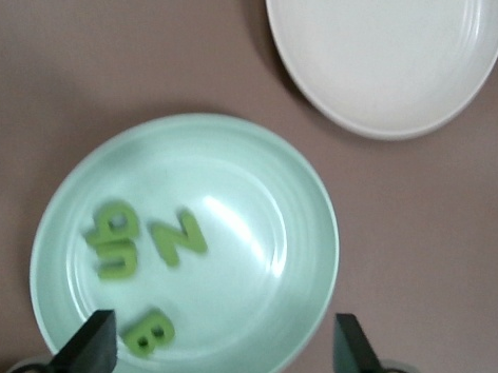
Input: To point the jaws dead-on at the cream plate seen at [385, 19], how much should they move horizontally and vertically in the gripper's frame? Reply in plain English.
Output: To center the cream plate seen at [385, 19] on the tool axis, the gripper moves 4.3 in to the right and 6.6 in up.
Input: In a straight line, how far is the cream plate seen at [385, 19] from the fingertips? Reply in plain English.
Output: Measured at the fingertips, my distance to the cream plate seen at [385, 19] is 9.8 in.
